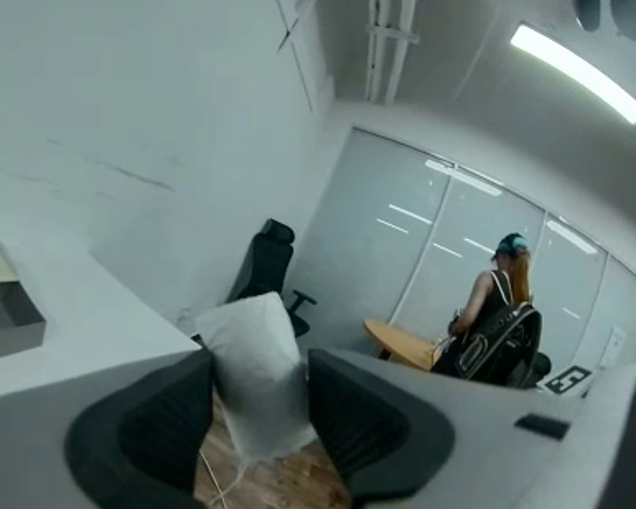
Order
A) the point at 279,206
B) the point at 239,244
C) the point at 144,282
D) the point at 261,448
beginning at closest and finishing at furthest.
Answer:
the point at 261,448, the point at 144,282, the point at 239,244, the point at 279,206

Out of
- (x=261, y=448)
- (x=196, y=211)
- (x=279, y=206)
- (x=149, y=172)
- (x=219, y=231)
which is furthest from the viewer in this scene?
(x=279, y=206)

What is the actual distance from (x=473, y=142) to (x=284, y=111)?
184.2 cm

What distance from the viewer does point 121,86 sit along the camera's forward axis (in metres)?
0.45

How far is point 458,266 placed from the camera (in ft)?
7.14

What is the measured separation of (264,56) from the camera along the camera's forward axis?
98.7 centimetres

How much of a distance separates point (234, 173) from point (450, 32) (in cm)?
261.3

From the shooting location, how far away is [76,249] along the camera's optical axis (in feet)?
1.75

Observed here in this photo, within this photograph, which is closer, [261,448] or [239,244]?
[261,448]

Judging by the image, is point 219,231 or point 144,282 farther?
point 219,231

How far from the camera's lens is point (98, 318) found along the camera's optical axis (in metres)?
0.39

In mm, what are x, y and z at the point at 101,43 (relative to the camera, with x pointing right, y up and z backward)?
(-503, 524, -331)

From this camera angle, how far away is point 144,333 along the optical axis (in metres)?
0.45

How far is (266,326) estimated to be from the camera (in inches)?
3.81

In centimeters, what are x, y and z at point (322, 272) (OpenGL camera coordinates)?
(4.0, -16.6, -228.9)

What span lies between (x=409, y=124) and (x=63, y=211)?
102.43 inches

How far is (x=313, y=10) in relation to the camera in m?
1.16

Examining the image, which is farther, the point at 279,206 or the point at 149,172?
the point at 279,206

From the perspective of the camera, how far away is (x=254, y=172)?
1.43 m

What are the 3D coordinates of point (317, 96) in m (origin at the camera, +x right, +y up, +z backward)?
(0.040, 1.284, -1.816)

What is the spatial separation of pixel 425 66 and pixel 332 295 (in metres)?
2.49

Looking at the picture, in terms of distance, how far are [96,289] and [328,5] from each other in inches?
84.38

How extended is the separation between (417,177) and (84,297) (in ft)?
7.97
